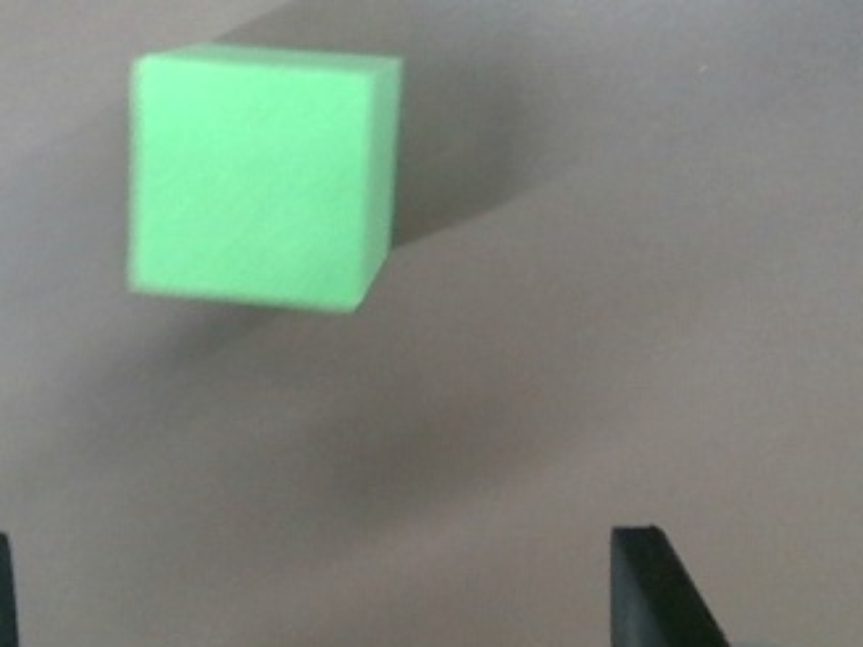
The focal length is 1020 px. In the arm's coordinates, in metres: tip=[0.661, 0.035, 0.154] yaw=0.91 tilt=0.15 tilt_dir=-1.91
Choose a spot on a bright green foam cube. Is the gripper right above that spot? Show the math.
Bright green foam cube: pixel (264, 177)
Where the gripper would land: (412, 283)
Gap right in the picture ≈ -0.031 m
Gap up in the picture ≈ 0.043 m
Picture right, in the arm's axes = (cos(yaw), sin(yaw)) = (cos(0.91), sin(0.91)) = (0.614, 0.790)
Picture up, in the arm's axes = (-sin(yaw), cos(yaw)) = (-0.790, 0.614)
Move = gap right × picture right + gap up × picture up = -0.031 × (0.614, 0.790) + 0.043 × (-0.790, 0.614) = (-0.053, 0.002) m
Target = tip + move = (0.661, 0.035) + (-0.053, 0.002) = (0.608, 0.037) m
Length of the move = √((-0.053)² + 0.002²) = 0.053 m
Lined up (within 0.02 m)? 0.053 ≥ 0.02, so no
